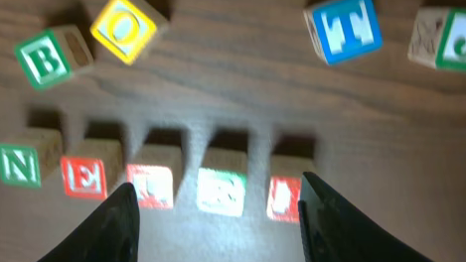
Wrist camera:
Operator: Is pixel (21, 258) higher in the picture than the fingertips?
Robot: no
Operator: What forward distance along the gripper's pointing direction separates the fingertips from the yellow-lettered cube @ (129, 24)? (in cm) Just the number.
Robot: 10.9
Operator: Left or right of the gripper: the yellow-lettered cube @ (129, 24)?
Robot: left
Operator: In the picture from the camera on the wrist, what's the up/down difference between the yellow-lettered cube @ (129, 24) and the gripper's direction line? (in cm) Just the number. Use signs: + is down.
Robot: -2.8
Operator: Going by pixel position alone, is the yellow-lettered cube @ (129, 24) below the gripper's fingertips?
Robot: no
